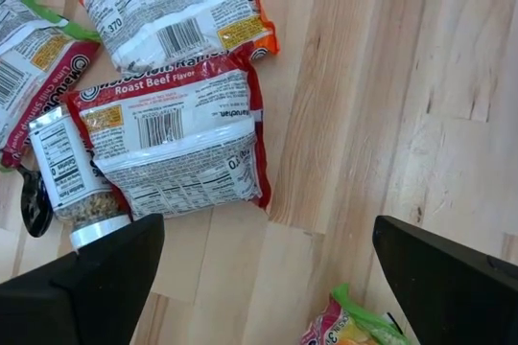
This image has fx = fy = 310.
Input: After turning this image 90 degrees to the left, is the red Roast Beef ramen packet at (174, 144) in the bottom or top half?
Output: bottom
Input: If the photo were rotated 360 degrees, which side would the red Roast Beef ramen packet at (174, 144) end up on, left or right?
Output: left
